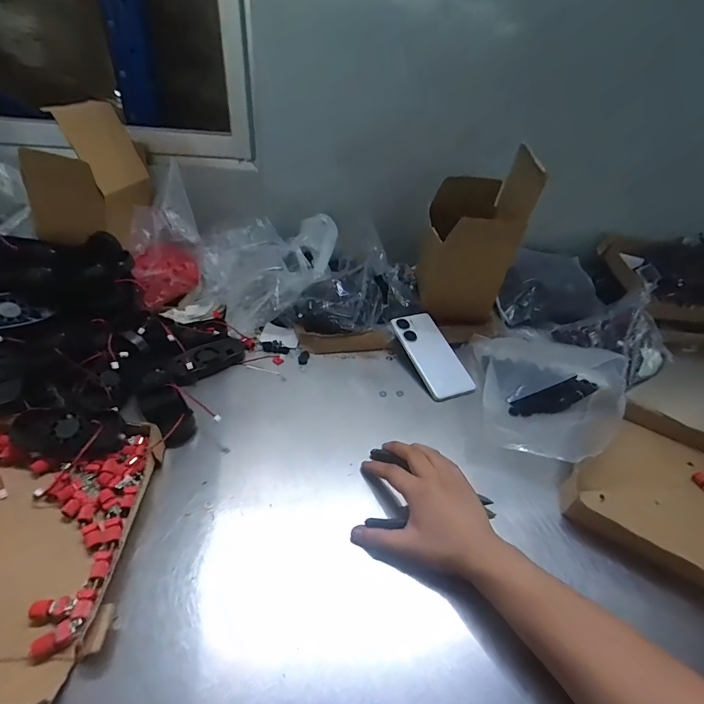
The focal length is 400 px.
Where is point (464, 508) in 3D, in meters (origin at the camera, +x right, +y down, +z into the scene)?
(0.115, 0.160, 0.412)

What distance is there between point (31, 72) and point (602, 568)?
5.029 ft

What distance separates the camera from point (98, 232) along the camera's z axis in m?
0.645

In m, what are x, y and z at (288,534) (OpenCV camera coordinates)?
(-0.067, 0.192, 0.425)

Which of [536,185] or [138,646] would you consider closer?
[138,646]

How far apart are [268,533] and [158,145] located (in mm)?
684

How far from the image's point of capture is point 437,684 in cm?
33.5

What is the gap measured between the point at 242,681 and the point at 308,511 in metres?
0.154

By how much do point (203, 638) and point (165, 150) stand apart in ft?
2.456

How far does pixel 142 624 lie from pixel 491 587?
31.2 cm

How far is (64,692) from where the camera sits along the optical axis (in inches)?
12.28

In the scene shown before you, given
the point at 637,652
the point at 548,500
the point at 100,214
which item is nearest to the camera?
the point at 637,652

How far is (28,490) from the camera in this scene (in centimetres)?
42.9

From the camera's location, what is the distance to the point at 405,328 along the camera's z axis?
67.2 cm

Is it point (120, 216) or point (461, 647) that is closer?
point (461, 647)

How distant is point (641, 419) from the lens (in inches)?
23.20

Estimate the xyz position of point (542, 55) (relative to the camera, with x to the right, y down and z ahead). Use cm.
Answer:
(58.4, -91.0, 124.0)

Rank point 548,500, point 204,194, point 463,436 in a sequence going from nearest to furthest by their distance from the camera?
point 548,500 → point 463,436 → point 204,194

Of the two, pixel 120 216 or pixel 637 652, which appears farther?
pixel 120 216

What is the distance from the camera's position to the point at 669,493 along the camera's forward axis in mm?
501

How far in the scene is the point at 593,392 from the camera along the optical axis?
621 millimetres

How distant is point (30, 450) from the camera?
45.5cm

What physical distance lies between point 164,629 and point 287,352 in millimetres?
395
